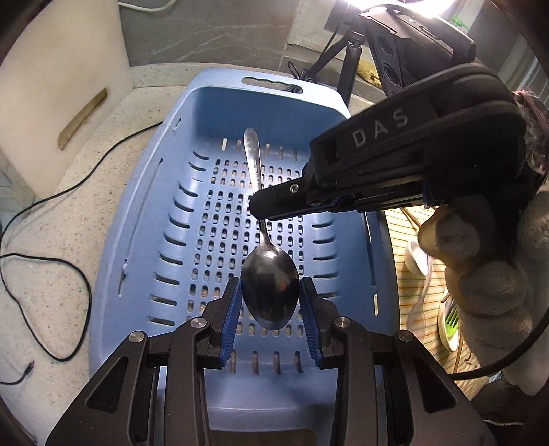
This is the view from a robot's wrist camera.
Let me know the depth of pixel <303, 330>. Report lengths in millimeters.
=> Its depth is about 163 mm.
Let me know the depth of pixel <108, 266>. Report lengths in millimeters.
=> Its depth is about 88 mm.
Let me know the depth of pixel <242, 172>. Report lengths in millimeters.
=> Its depth is about 227 mm.
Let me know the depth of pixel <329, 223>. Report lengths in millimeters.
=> Its depth is about 207 mm.
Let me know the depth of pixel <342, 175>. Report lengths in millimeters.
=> Its depth is about 69 mm.
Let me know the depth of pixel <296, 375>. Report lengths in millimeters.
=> Its depth is about 135 mm.
